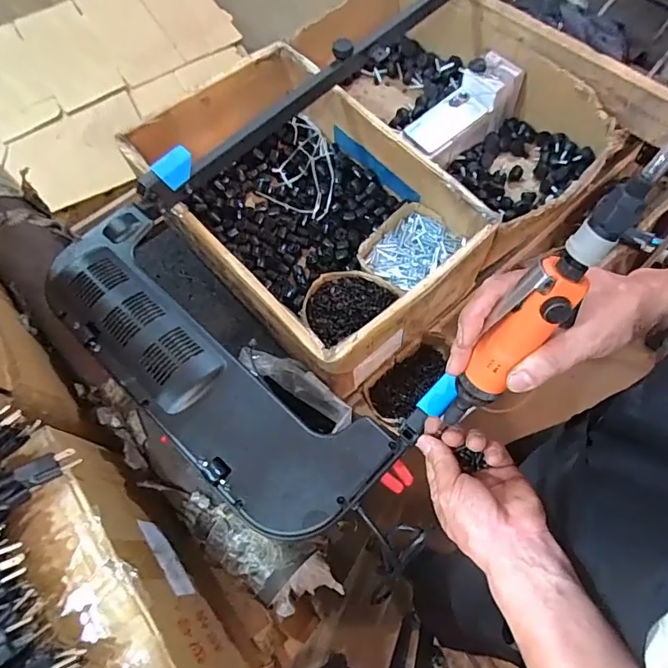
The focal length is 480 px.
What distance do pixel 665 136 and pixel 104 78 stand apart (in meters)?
2.007

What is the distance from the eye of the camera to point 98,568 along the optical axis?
1.550ft

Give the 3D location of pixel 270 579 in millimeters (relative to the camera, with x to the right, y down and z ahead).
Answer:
(-68, 269, 518)

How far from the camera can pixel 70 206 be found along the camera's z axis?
1769 millimetres

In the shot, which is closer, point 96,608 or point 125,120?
point 96,608

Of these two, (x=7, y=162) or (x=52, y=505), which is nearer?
(x=52, y=505)

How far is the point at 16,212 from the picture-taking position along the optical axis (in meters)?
0.765

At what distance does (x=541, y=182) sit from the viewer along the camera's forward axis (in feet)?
2.970

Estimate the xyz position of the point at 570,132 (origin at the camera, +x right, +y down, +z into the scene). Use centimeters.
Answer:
(46.1, -38.8, 93.6)

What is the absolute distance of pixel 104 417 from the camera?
23.55 inches

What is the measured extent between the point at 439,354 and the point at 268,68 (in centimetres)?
57.6

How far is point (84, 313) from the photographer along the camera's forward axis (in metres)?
0.607

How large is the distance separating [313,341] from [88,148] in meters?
1.597

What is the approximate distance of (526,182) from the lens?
0.921m

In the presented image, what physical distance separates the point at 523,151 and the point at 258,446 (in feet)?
2.617

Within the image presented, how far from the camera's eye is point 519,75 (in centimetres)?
90.0

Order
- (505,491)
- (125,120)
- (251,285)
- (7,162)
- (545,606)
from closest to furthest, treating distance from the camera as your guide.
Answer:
(545,606) < (505,491) < (251,285) < (7,162) < (125,120)

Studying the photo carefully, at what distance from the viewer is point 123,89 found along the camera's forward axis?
1.990 metres

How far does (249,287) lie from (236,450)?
25.1cm

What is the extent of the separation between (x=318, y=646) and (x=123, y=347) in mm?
1051

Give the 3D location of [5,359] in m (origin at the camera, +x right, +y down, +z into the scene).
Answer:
(-0.352, 0.029, 0.549)

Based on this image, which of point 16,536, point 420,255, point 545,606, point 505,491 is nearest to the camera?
point 545,606

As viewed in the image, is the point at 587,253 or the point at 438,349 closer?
the point at 587,253
